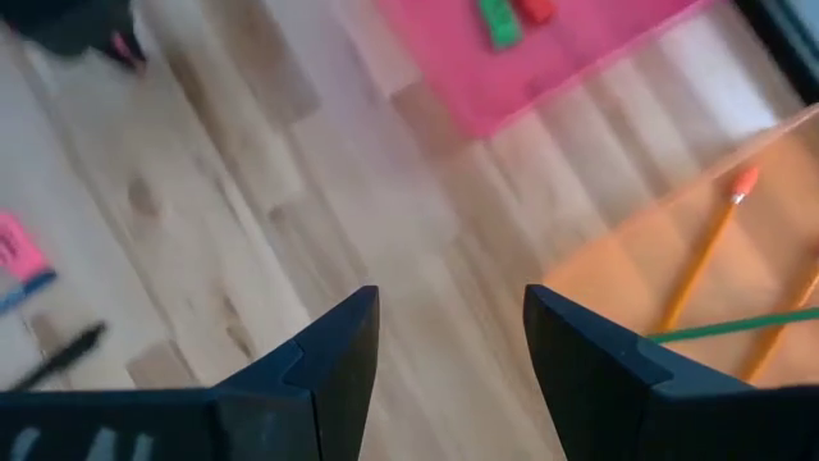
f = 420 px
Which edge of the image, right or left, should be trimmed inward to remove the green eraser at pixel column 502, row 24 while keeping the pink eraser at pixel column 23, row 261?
Right.

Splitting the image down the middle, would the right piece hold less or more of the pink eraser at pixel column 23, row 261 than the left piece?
Less.

